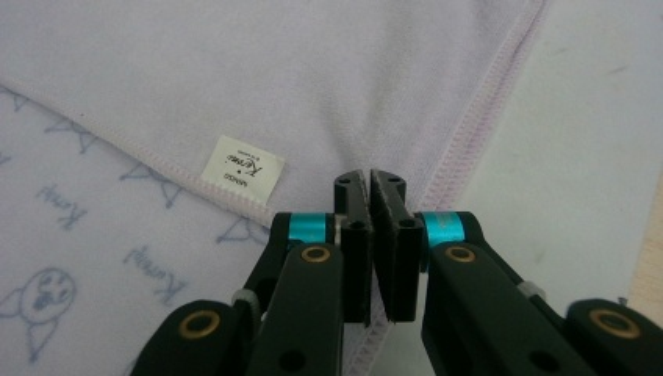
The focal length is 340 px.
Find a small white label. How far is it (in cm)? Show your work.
Position in the image: (243, 171)
Endpoints: (233, 193), (252, 146)
Size in the image = √((252 − 233)² + (193 − 146)²) = 51 px
Actual size ≈ 2.1 cm
Depth = focal length × actual size / size in the image = 340 × 2.1 / 51 = 14.0 cm
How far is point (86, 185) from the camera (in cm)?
14.0
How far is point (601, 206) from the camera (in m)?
0.116
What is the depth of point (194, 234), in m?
0.125
